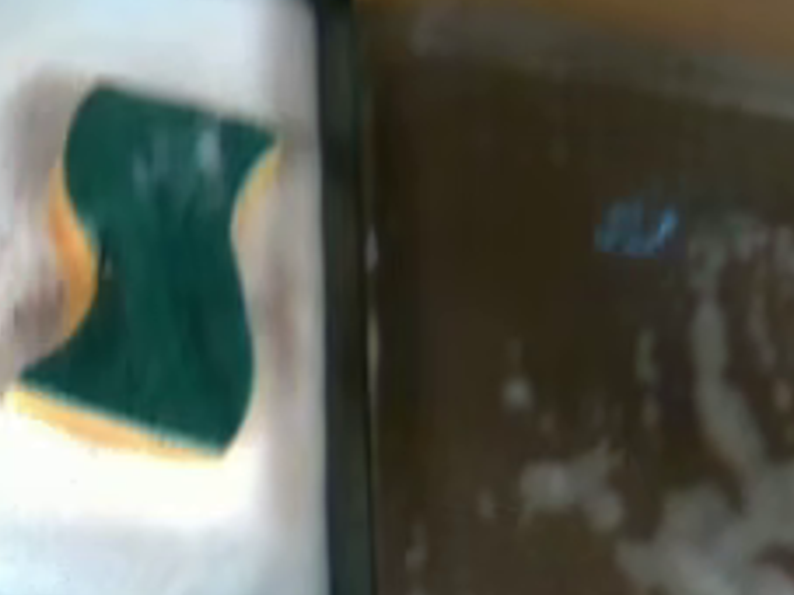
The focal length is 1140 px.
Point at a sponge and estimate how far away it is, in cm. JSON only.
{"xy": [141, 383], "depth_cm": 33.3}
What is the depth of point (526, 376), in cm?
40.1
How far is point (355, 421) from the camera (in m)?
0.369
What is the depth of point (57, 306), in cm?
35.8
